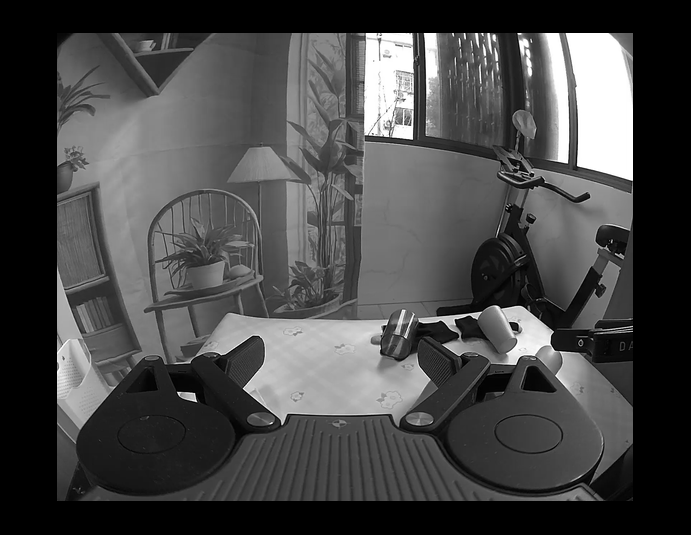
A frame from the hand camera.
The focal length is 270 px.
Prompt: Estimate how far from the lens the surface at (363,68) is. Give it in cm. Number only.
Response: 89.7

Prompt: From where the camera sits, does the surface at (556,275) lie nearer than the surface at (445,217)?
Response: yes

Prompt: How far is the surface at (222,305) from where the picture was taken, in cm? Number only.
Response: 89.6

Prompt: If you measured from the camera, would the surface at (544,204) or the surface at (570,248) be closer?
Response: surface at (570,248)

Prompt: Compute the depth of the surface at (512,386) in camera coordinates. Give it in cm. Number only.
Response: 6.8

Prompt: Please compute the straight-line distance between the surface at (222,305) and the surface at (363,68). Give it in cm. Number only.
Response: 112.4

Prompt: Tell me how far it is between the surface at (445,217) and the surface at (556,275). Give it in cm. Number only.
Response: 73.8

